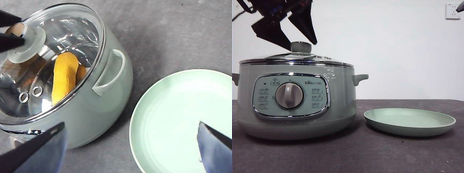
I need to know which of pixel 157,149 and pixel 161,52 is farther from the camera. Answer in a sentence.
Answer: Pixel 161,52 sits farther back.
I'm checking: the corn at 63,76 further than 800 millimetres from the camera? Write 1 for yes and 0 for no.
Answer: 0
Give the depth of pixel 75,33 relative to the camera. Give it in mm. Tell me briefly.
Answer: Looks like 488 millimetres.
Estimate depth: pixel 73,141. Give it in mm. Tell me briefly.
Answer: 398 millimetres or so.
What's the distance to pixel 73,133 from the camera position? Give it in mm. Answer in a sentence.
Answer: It's 381 millimetres away.
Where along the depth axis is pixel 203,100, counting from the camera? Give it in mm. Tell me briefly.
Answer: Somewhere near 386 millimetres.
